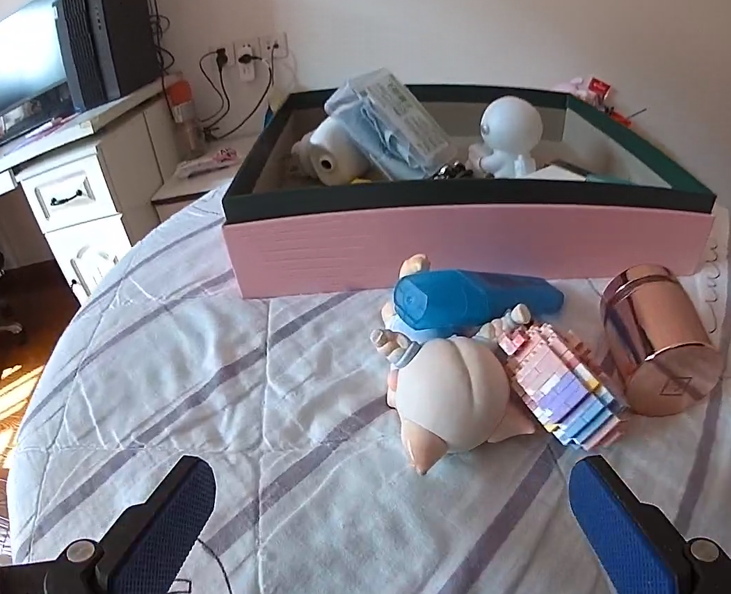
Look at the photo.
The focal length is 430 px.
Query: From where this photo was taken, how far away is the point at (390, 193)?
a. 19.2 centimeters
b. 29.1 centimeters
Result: a
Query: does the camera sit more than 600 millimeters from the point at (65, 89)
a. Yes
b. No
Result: a
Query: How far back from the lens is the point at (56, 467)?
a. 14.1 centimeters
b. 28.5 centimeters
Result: a
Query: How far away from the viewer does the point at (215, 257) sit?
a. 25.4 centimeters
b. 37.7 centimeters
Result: a
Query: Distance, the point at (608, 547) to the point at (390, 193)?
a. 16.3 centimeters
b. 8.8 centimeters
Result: a
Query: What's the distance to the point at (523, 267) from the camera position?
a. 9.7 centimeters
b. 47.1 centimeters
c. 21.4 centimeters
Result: c
